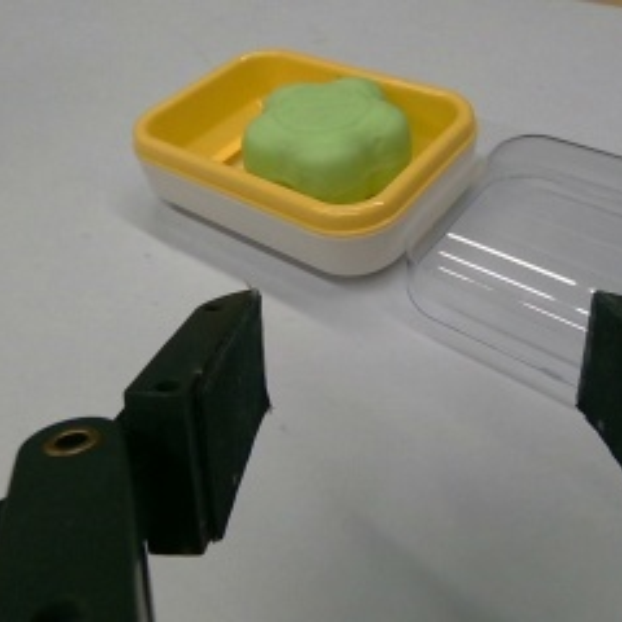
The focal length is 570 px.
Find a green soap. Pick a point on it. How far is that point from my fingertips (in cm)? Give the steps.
Where the fingertips would meet: at (419, 343), depth ≈ 11.2 cm
Green soap: at (327, 136), depth ≈ 20.1 cm
Forward = object depth − fingertip depth = 20.1 − 11.2 = 8.9 cm
Right of the fingertips ≈ -2.6 cm
Down from the fingertips ≈ -6.9 cm
Distance = √(forward² + right² + down²) = √(8.9² + (-2.6)² + (-6.9)²) = 11.6 cm
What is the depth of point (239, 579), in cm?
14.7
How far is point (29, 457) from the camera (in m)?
0.062
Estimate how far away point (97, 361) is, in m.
0.200
